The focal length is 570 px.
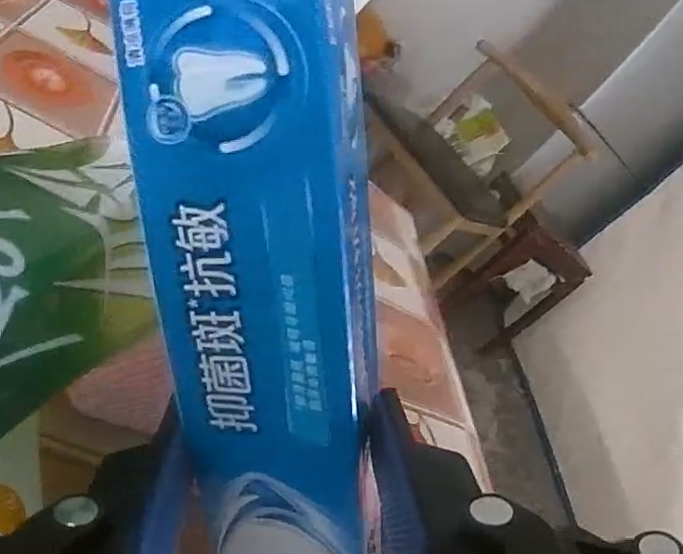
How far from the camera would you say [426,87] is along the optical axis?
7.787 ft

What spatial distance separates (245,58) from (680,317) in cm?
182.3

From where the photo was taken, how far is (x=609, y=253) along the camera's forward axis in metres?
1.90

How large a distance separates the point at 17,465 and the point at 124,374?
6.7cm

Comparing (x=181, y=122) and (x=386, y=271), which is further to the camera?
(x=386, y=271)

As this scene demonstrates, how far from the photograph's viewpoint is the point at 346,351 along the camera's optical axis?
0.09m

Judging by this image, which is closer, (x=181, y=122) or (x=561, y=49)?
(x=181, y=122)

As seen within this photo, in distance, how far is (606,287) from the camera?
182.6cm

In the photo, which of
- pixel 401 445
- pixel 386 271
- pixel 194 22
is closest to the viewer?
pixel 194 22

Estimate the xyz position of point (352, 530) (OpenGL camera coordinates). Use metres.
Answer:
(0.003, -0.051, -0.107)

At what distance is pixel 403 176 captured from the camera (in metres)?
1.60

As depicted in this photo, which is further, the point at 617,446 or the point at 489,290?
the point at 489,290

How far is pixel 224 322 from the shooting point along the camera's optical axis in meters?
0.09

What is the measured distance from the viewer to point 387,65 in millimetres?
2022

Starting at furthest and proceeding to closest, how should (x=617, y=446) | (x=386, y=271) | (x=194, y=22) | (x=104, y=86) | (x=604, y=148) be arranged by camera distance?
1. (x=604, y=148)
2. (x=617, y=446)
3. (x=386, y=271)
4. (x=104, y=86)
5. (x=194, y=22)

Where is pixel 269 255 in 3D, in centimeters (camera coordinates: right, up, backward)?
(-1.1, 0.3, -8.7)

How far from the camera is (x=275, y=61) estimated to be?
77 millimetres

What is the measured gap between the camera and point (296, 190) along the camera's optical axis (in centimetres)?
8.4

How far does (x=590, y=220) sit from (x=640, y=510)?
1151mm

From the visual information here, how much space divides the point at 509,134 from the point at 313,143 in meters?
2.13

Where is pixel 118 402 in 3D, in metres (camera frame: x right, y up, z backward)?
(-0.086, -0.050, -0.208)

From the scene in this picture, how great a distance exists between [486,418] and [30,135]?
1.46 metres

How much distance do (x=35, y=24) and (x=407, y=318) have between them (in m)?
0.37
